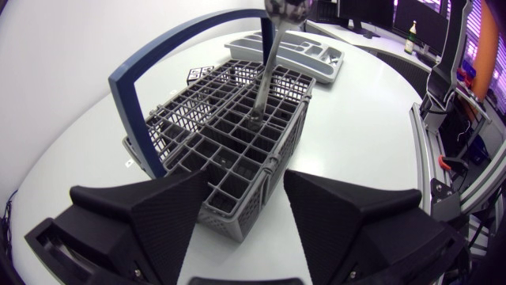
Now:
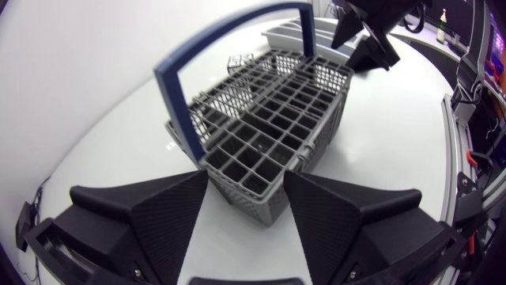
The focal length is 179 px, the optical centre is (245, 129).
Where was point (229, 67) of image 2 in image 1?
[189, 80]
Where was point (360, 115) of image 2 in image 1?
[323, 125]
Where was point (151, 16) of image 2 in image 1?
[115, 25]
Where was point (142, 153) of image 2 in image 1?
[102, 171]
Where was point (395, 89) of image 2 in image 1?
[359, 97]
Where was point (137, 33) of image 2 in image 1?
[101, 43]
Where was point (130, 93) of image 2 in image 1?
[91, 106]
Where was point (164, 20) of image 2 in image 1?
[127, 30]
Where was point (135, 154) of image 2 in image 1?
[96, 172]
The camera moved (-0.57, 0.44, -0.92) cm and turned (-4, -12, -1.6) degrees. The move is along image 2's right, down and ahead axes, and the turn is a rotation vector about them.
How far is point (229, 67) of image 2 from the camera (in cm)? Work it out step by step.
Match in image 1: (189, 80)
Lens distortion: small
With the camera's turn undone = (189, 80) rotated by (4, 12, 1.6) degrees = (229, 68)
Shift in y = 68 - 67 = 1 px, too small to triangulate
Estimated depth ~ 39.0 cm
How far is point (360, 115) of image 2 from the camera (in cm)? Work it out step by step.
Match in image 1: (323, 125)
Lens distortion: too large to triangulate
Estimated depth ~ 30.3 cm
